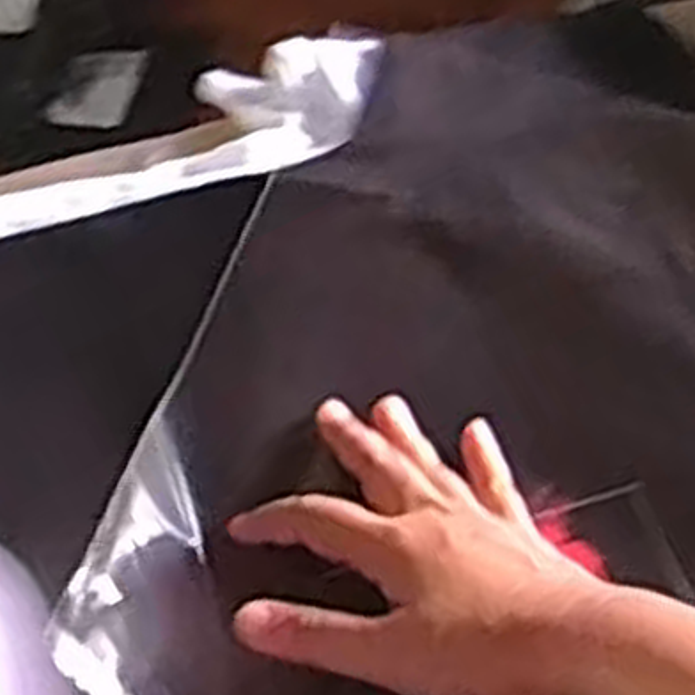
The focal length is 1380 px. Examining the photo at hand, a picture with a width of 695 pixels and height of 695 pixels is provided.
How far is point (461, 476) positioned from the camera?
0.574 metres

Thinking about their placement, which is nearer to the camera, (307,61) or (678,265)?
(678,265)

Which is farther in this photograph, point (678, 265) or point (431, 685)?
point (678, 265)

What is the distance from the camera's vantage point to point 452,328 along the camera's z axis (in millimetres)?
634

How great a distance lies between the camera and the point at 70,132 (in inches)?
76.51

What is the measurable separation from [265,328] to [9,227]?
0.146 metres

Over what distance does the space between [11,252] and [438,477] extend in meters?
0.262

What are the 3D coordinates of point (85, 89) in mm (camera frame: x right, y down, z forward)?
(-360, -358, 1943)

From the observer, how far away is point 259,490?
582 mm

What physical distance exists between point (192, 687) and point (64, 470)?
0.229 m

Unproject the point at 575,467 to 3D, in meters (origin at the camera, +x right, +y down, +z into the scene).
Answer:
(0.097, 0.051, 0.586)

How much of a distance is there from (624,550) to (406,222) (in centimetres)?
20.1

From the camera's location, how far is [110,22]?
6.392 feet

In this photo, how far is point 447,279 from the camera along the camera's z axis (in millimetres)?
649

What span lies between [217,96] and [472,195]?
17.4 cm

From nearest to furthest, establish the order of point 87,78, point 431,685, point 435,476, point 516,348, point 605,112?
point 431,685 → point 435,476 → point 516,348 → point 605,112 → point 87,78

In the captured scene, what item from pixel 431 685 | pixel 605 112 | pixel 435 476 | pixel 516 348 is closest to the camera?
pixel 431 685

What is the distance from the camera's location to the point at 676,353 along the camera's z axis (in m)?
0.610

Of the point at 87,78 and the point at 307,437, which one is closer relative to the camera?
the point at 307,437

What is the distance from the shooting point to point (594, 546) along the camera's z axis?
1.844ft

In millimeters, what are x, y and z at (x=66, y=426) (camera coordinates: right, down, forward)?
(-143, 40, 725)

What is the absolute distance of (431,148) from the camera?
27.65 inches

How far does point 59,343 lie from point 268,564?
0.692 ft
